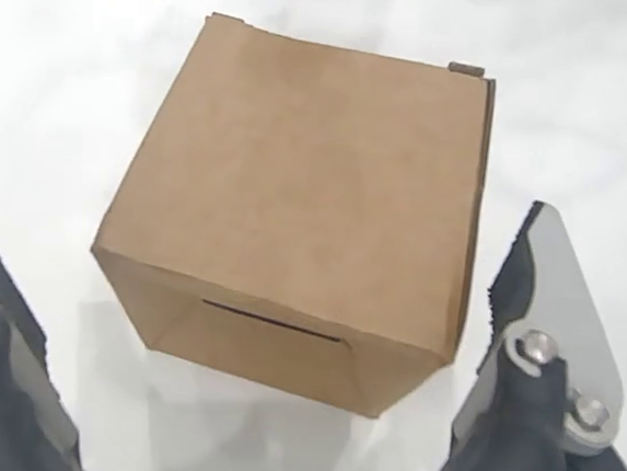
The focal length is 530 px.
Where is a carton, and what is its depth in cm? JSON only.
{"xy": [302, 188], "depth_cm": 12.1}
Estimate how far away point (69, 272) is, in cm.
19.4
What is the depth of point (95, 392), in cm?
17.1
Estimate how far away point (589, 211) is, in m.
0.21
